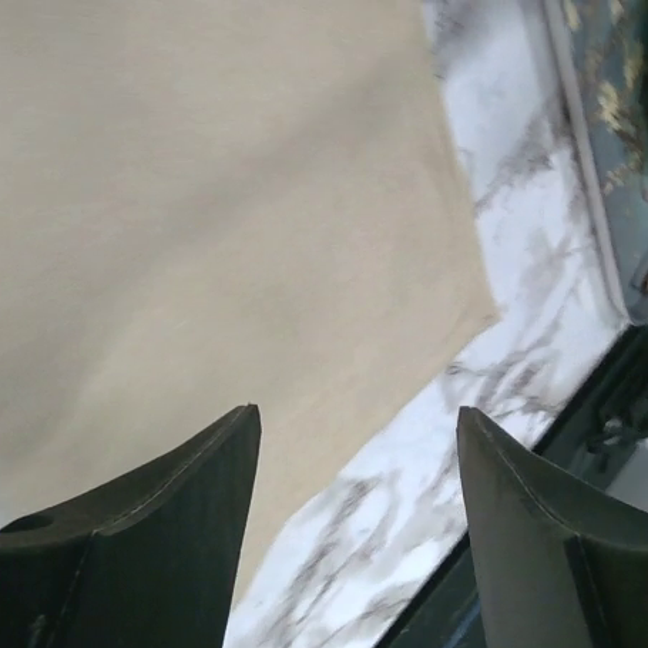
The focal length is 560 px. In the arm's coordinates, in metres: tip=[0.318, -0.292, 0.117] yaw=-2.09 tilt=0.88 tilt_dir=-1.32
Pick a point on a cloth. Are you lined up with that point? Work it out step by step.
Cloth: at (198, 207)
Spot straight below the gripper: (200, 337)
Gap right in the image: about 0.003 m
Gap up in the image: about 0.050 m
Image right, in the arm's axes = (cos(yaw), sin(yaw)) = (cos(-2.09), sin(-2.09)) = (-0.496, -0.868)
Image up, in the arm's axes = (-sin(yaw), cos(yaw)) = (0.868, -0.496)
Move = gap right * image right + gap up * image up = 0.003 * (-0.496, -0.868) + 0.050 * (0.868, -0.496) = (0.042, -0.027) m
New position = tip + move = (0.318, -0.292) + (0.042, -0.027) = (0.360, -0.319) m
Length of the move = sqrt(0.042^2 + (-0.027)^2) = 0.050 m
Lined up (within 0.02 m)? 0.050 >= 0.02, so no
